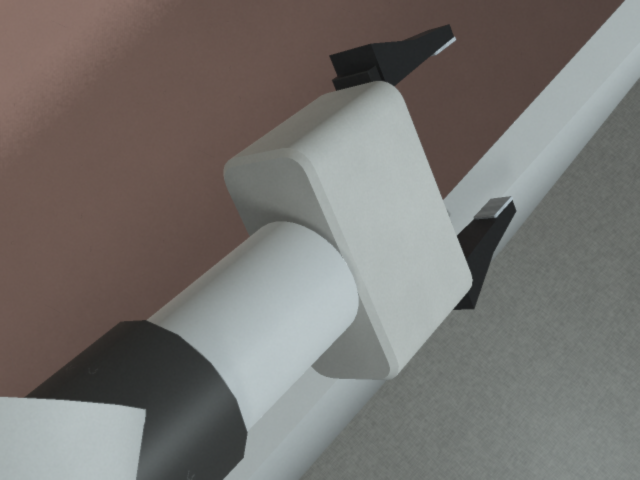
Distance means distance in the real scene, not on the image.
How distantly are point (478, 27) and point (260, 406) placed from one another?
61.1 centimetres

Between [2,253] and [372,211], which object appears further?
[2,253]

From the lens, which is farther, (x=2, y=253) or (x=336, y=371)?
(x=2, y=253)

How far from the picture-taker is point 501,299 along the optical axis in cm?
161.9

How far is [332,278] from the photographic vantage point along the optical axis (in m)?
0.303

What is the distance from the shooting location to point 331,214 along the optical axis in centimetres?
30.8

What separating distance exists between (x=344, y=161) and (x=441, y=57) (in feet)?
1.722

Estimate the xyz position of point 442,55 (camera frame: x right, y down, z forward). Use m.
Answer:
(0.108, -0.162, 0.812)

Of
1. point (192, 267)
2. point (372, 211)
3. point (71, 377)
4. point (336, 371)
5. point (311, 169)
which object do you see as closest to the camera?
point (71, 377)

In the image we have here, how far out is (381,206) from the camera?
327 millimetres

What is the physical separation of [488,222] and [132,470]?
22.7 centimetres

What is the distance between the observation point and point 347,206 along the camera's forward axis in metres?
0.313

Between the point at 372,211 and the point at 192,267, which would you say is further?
the point at 192,267

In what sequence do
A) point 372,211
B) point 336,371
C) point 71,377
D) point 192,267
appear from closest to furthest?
point 71,377 → point 372,211 → point 336,371 → point 192,267

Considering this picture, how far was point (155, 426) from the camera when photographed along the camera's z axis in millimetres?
242

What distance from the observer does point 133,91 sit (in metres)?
0.805

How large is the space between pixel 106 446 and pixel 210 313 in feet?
0.207

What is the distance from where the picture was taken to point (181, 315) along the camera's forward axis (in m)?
0.275

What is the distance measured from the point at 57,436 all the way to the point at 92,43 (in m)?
0.657

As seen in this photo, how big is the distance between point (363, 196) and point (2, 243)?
0.532 meters

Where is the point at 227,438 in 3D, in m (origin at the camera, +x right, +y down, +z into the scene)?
(-0.026, 0.056, 0.260)

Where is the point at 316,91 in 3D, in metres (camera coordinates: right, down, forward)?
(-0.003, -0.129, 0.804)

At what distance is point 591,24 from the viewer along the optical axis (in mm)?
819
